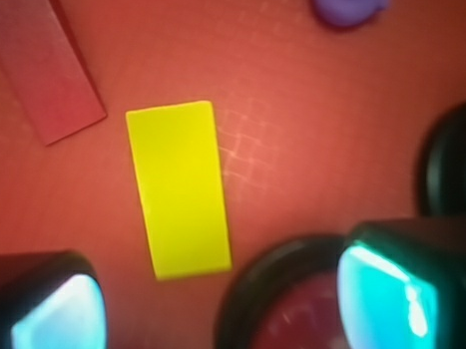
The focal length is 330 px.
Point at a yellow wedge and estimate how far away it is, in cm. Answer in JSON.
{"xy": [180, 188], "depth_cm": 12.1}
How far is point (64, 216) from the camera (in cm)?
13.2
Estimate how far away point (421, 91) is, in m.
0.149
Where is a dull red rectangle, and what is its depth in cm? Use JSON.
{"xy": [41, 63], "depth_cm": 13.3}
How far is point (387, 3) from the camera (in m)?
0.139
